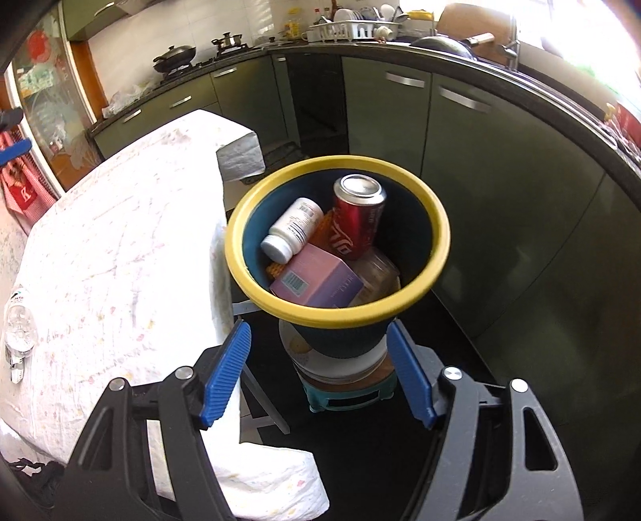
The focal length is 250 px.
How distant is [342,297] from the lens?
273 millimetres

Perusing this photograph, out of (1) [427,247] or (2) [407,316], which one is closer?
(1) [427,247]

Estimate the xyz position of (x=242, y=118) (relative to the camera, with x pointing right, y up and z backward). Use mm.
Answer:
(-495, 961, -1379)

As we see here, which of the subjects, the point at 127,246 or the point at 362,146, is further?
the point at 362,146

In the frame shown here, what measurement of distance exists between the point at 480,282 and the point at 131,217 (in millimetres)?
731

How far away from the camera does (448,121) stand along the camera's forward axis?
420 millimetres

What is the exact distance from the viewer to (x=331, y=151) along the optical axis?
3.594 feet

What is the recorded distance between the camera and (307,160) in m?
0.313

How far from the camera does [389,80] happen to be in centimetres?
50.6

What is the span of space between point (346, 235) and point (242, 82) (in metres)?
1.494

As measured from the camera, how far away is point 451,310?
72.8 cm

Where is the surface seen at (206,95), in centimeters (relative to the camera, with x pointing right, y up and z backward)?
(-69.1, 104.3, -115.6)

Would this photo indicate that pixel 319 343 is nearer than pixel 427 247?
No

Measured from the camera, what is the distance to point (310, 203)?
30.8 centimetres

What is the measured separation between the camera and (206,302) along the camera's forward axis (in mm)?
199

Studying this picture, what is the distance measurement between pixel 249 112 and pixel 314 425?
1724mm

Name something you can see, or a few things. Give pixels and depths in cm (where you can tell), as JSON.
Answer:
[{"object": "crushed clear plastic bottle", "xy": [18, 333]}, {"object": "red can", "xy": [357, 219], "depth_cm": 28.5}, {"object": "white pill bottle", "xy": [293, 229], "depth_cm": 29.4}, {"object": "table", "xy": [120, 225], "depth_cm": 22.6}, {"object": "bin", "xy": [440, 233], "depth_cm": 21.7}, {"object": "pink box", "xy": [317, 281], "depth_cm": 26.2}]

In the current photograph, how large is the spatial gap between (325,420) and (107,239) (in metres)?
0.747
